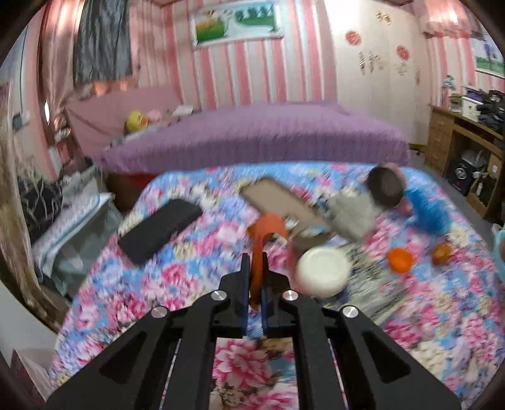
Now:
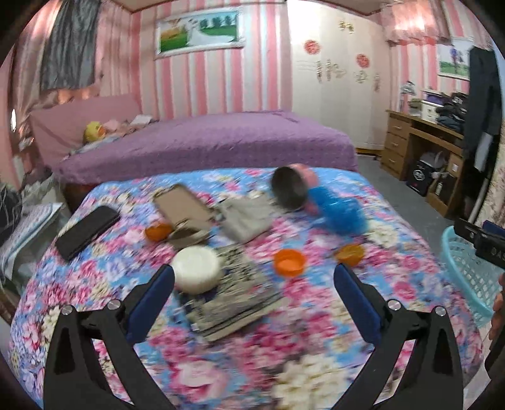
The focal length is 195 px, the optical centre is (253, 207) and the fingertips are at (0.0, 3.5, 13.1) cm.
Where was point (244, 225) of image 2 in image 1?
[358, 224]
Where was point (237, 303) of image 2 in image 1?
[374, 302]
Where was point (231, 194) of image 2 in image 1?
[326, 190]
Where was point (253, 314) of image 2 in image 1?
[388, 311]
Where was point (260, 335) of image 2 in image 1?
[390, 329]
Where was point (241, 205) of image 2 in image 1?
[349, 203]
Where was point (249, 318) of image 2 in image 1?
[386, 314]
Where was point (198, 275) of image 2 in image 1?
[332, 278]
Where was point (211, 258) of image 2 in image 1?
[340, 259]
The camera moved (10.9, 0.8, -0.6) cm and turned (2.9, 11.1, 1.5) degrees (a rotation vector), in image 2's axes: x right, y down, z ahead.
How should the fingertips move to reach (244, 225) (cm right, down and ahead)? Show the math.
Same point in image 1: (358, 224)
Lens distortion: too large to triangulate
Estimated depth ≈ 27.4 cm
Right of the camera = (x - centre x) × depth / focal length = (244 - 253) × 27.4 / 195 = -1.3 cm
Down from the camera = (y - centre y) × depth / focal length = (225 - 207) × 27.4 / 195 = 2.5 cm
Offset = (right, down, depth) - fingertips = (-1.3, 2.5, 27.4) - (0.0, 3.5, 13.1) = (-1.3, -1.0, 14.3) cm
Would closing now pinch that exact spot? no
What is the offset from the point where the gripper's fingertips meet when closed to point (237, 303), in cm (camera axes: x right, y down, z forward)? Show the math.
Same point in image 1: (374, 302)
Lens distortion: too large to triangulate
Estimated depth ≈ 17.3 cm
Right of the camera ≈ -1.5 cm
Down from the camera ≈ 9.4 cm
Offset = (right, down, depth) - fingertips = (-1.5, 9.4, 17.3) - (0.0, 3.5, 13.1) = (-1.5, 5.9, 4.2) cm
Would closing now pinch that exact spot? no
